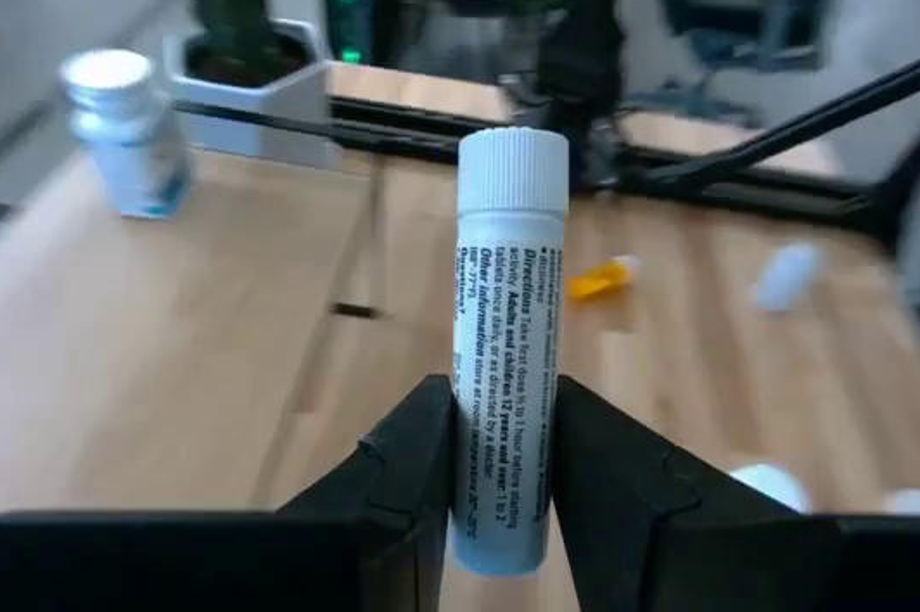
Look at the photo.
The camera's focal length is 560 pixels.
Hey, the place where the white blue-labelled bottle at pixel column 125, row 137 is: how would the slim white tube-shaped bottle at pixel column 505, row 318 have to move to get there, in the camera's left/right, up/down and forward/back? Answer in cm.

left 18.4 centimeters, then up 9.2 centimeters, then forward 20.4 centimeters

Is the width of the slim white tube-shaped bottle at pixel column 505, row 318 smaller than 3 centimeters? Yes or no?

yes

Is the white blue-labelled bottle at pixel column 125, row 137 skinnier than 6.2 centimeters? Yes or no?

yes

